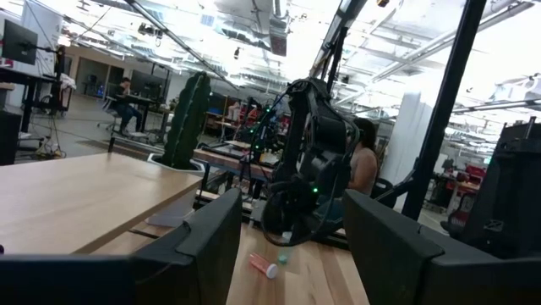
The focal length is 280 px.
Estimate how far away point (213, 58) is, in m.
5.227
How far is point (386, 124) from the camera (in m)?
5.014
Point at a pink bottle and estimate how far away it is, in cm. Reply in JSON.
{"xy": [265, 267], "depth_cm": 54.1}
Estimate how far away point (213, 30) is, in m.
5.077
